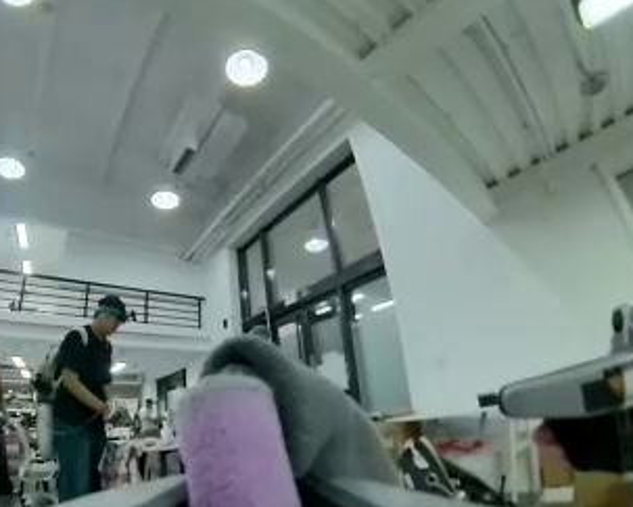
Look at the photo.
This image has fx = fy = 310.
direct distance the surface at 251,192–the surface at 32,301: 4.59 m
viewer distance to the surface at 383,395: 3.73 m
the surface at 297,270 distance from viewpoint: 5.40 m
